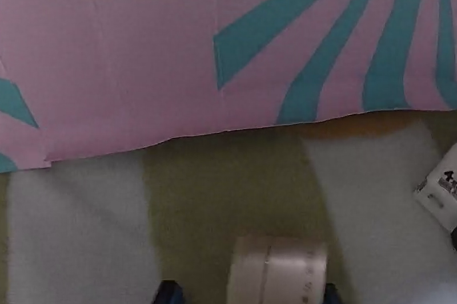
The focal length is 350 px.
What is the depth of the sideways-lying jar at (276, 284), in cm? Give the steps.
Actual size ≈ 2.9 cm
Edge pixels: (227, 277), (323, 292)
Size in the image = sqrt((323 - 227)^2 + (292 - 277)^2) = 97 px
Distance = focal length * actual size / size in the image = 350 * 2.9 / 97 = 10.5 cm
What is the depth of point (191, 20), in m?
0.11
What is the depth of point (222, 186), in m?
0.15
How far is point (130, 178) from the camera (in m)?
0.15
